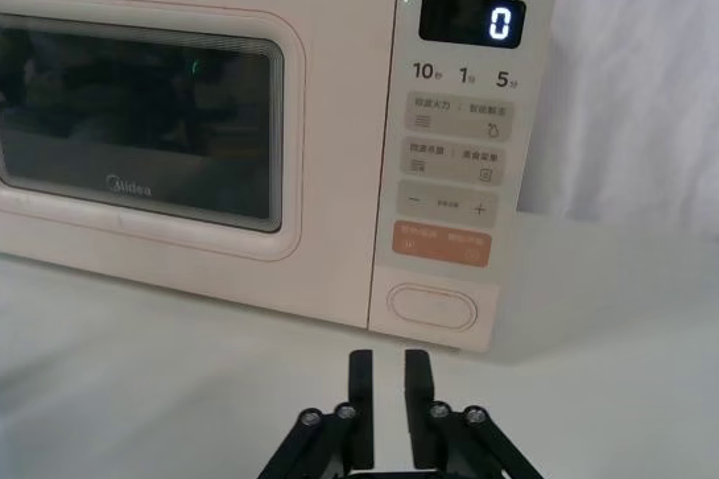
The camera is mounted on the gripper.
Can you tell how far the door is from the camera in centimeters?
34.3 cm.
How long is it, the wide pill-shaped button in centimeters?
5.8 cm.
